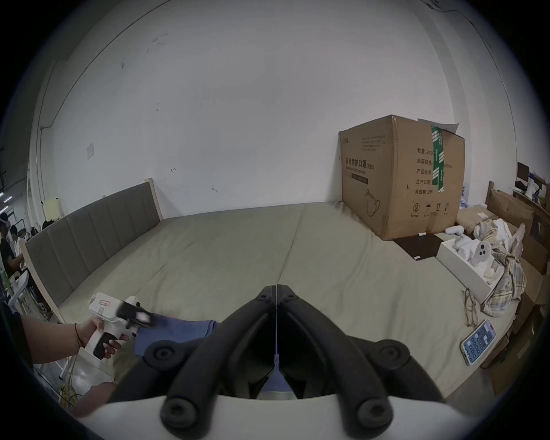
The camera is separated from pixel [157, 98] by 84.7 cm.
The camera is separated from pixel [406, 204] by 50.9 cm.
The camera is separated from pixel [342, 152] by 98.3 cm.
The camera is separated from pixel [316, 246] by 60.9 cm.
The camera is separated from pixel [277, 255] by 57.7 cm.
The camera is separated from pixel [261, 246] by 65.0 cm.
